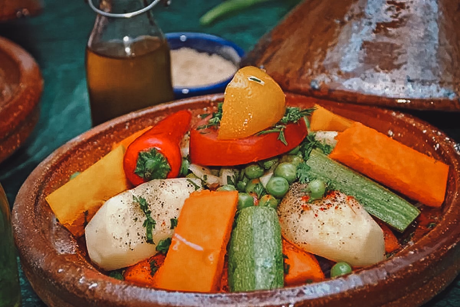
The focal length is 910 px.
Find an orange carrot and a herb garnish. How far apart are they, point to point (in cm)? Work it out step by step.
Orange carrot: at (391, 164), depth ~ 54.8 cm
Herb garnish: at (287, 119), depth ~ 55.7 cm
Difference across the image ~ 6.8 cm
Depth difference = 55.7 - 54.8 = 0.9 cm
Total distance = sqrt(difference across the image**2 + depth difference**2) = sqrt(6.8**2 + 0.9**2) = 6.9 cm
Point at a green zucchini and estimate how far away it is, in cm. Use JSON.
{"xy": [362, 190], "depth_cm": 55.0}
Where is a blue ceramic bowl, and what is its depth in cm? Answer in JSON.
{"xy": [210, 48], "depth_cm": 90.8}
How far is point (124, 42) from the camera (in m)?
0.71
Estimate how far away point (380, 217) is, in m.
0.54
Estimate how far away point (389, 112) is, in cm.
61.6
